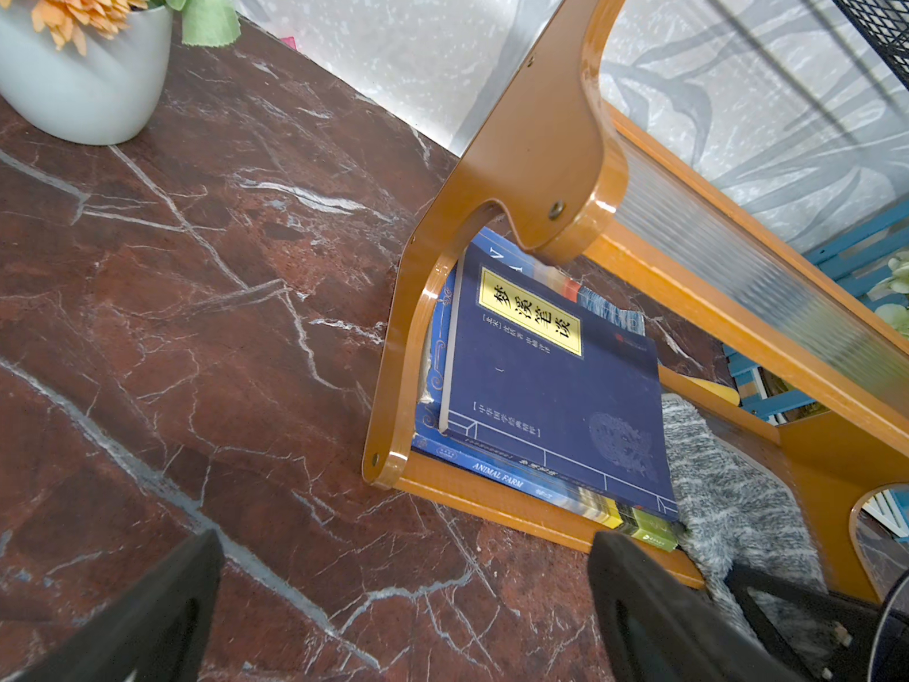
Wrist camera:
As the wrist camera sees it, which direction, right or left, brings the gripper toward contact with the bookshelf at (596,194)? Format: JSON
=> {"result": "right"}
If each half of the frame held a separate inventory, which half's inventory, left or right, would be missing the bookshelf at (596,194)? Format: JSON
=> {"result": "left"}
With col = int(2 * x / width), which index would the flower pot at (90,98) get, column 1 or column 0? Format: JSON
=> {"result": "column 0"}
